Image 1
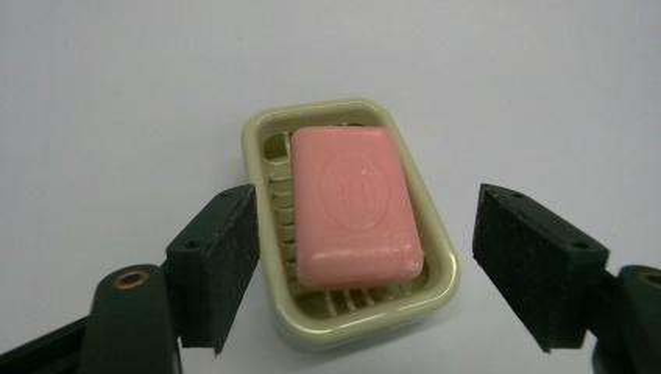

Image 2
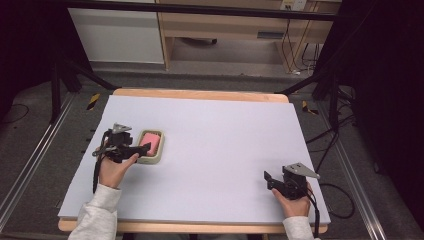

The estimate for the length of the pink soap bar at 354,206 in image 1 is 7.5 centimetres.
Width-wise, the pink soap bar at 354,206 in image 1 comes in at 5.1 centimetres.
